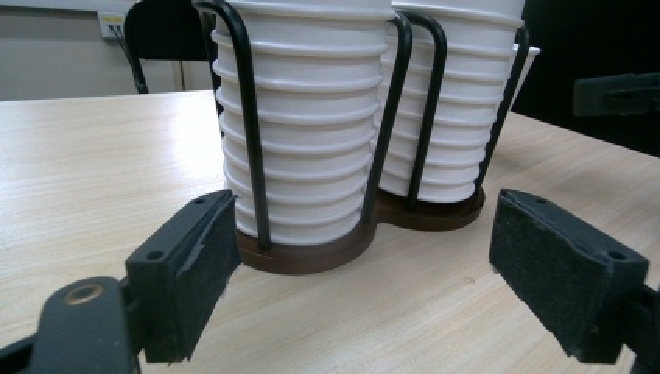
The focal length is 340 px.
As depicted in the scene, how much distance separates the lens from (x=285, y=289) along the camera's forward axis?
6.84 inches

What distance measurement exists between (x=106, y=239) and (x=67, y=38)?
137.1 cm

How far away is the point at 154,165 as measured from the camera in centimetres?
27.8

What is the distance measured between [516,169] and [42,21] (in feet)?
4.884

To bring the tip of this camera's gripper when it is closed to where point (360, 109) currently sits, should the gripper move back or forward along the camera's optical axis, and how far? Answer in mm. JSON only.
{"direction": "forward", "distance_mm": 47}

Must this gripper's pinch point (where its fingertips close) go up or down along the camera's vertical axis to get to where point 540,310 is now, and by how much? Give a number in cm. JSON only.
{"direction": "down", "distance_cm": 2.3}

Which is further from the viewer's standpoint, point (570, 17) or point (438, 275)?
point (570, 17)

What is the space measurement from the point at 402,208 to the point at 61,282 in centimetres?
19.5

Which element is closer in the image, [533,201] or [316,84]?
[533,201]

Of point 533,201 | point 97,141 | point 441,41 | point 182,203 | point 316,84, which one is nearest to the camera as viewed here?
point 533,201

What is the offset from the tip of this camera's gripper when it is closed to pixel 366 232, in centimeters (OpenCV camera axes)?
(1.2, 2.1, 9.2)

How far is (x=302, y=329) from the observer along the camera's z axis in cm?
15.4

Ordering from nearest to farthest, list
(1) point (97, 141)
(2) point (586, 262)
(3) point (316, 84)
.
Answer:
(2) point (586, 262), (3) point (316, 84), (1) point (97, 141)

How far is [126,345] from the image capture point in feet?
0.164

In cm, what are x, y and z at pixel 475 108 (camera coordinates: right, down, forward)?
(8.8, -4.7, 20.1)

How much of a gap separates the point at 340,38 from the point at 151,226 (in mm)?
160

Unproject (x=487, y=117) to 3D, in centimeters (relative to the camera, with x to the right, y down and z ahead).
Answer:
(10.0, -4.3, 21.0)

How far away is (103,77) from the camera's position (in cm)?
127.5

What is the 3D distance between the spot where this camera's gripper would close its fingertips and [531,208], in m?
0.049

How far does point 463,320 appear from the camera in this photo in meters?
0.166

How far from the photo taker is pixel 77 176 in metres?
0.252

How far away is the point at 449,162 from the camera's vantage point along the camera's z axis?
212mm

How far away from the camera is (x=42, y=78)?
119.1 cm

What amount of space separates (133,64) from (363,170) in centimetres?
98.9

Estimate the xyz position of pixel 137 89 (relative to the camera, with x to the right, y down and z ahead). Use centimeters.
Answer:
(-57.3, -29.1, 100.4)

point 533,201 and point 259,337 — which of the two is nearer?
point 533,201

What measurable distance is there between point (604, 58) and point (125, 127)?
0.820 metres
